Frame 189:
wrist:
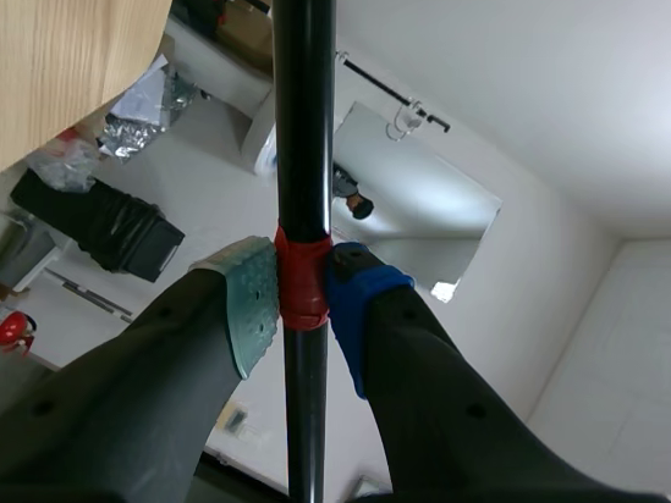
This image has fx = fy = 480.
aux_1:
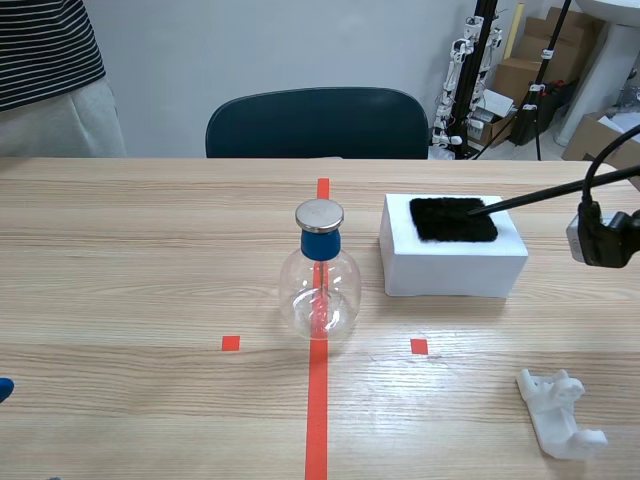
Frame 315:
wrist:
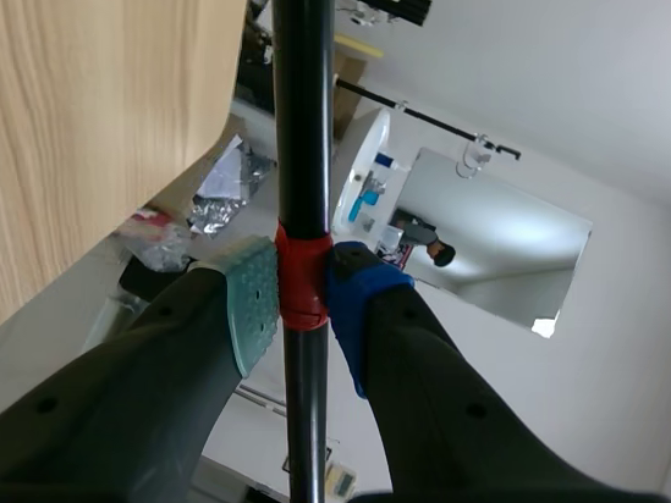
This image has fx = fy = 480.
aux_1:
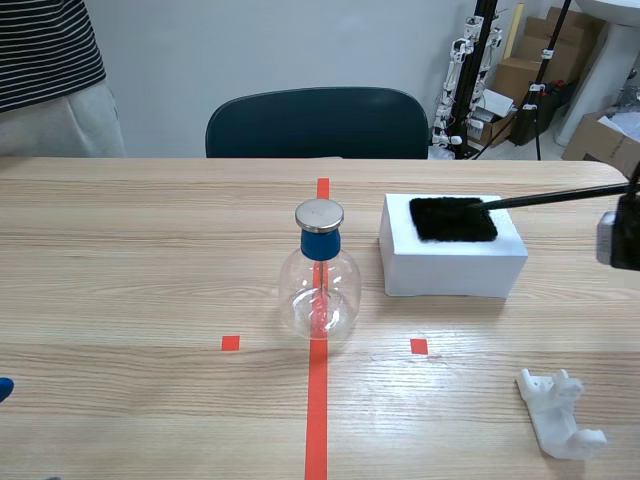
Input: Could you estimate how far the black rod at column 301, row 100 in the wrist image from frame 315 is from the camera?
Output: approx. 0.10m
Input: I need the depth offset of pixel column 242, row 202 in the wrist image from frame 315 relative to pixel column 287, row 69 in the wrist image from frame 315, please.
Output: approx. 1.98m
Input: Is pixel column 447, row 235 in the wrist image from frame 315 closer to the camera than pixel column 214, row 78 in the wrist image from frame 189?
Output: nope
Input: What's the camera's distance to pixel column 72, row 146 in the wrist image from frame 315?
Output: approx. 0.27m
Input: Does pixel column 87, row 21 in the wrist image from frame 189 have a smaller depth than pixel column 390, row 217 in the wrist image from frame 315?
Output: yep
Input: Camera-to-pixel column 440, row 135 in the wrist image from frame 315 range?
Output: approx. 2.42m
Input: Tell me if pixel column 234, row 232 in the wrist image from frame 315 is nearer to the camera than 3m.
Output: yep
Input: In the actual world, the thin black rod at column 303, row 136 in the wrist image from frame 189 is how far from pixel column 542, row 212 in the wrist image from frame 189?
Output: approx. 2.66m
